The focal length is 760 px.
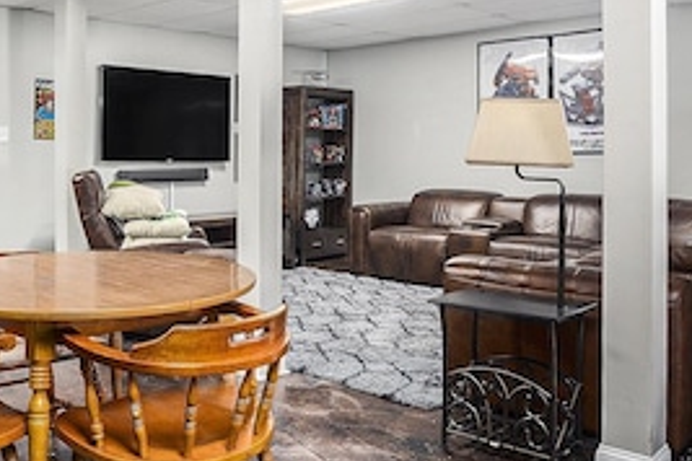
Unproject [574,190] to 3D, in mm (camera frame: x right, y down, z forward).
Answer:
(2080, -408, 7595)

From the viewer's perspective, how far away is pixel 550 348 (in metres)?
3.38

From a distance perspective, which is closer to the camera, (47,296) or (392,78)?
(47,296)

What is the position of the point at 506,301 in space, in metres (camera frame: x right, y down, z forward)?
(0.63, 0.28, 3.28)

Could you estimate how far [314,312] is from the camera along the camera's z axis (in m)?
5.89

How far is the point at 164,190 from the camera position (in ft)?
24.7

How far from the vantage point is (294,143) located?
319 inches

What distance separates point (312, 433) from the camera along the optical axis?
3.39 meters

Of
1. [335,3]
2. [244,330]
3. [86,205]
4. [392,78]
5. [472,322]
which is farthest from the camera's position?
[392,78]

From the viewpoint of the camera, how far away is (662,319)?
2.96 metres

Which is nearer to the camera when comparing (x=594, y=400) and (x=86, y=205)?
(x=594, y=400)

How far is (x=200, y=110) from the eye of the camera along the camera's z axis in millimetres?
7704

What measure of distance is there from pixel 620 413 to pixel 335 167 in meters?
6.09

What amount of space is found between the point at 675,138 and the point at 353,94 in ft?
11.2

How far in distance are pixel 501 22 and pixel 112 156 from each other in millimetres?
3894

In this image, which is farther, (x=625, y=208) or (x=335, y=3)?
(x=335, y=3)

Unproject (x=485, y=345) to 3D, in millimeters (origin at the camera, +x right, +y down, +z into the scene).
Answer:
(589, 497, 3565)

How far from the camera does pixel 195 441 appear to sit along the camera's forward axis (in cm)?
203

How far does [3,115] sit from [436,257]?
4.10m

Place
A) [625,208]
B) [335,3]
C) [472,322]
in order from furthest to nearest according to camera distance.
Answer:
[335,3], [472,322], [625,208]

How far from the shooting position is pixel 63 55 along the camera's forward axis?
552 cm

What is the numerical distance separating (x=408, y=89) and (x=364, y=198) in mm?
1363

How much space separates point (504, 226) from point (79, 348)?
5.67 m
